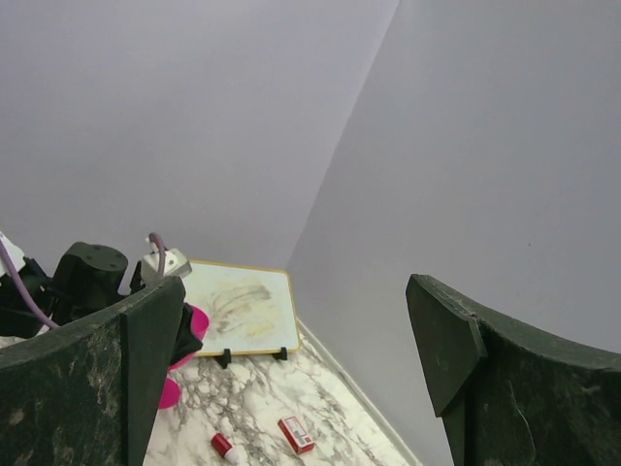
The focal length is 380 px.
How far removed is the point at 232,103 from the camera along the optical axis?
2.758 ft

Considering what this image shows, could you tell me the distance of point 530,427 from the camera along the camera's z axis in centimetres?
6.9

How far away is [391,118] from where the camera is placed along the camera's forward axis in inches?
36.96

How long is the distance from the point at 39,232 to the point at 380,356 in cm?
77.8

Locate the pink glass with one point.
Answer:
[197,330]

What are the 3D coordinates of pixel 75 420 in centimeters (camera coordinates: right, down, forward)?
(-5.0, 3.9, 7.9)

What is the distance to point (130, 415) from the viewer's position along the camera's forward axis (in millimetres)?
103

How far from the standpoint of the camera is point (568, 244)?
0.639 m

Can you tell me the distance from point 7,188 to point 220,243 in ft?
1.510

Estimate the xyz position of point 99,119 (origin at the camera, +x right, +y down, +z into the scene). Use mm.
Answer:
(-401, -216, 712)

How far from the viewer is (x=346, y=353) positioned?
3.226ft

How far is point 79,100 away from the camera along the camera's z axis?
679mm

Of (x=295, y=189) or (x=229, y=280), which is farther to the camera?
(x=295, y=189)

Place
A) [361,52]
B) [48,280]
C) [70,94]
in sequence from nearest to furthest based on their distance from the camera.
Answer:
[48,280], [70,94], [361,52]

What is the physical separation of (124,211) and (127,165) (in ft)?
0.338

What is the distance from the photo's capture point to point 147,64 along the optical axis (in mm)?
712

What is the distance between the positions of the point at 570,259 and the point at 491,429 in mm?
678
